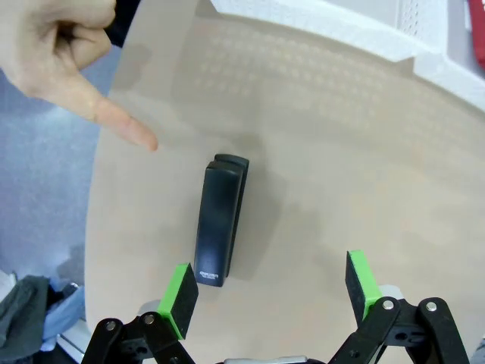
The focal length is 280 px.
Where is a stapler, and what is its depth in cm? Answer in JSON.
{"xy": [220, 221], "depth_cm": 21.5}
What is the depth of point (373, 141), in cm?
24.9
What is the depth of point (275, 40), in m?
0.242
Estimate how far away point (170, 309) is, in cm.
10.2
